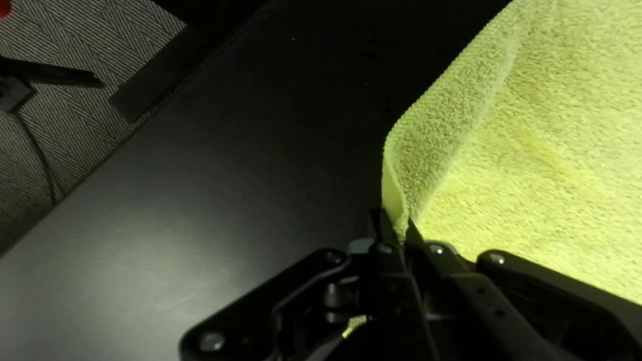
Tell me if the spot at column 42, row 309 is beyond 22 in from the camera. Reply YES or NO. NO.
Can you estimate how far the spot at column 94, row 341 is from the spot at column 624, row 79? Just about 37.0 cm.
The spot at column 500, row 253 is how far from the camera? Roughly 12.2 cm.
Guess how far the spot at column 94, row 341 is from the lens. About 24.7 cm from the camera.
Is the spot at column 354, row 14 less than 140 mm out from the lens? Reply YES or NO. NO.
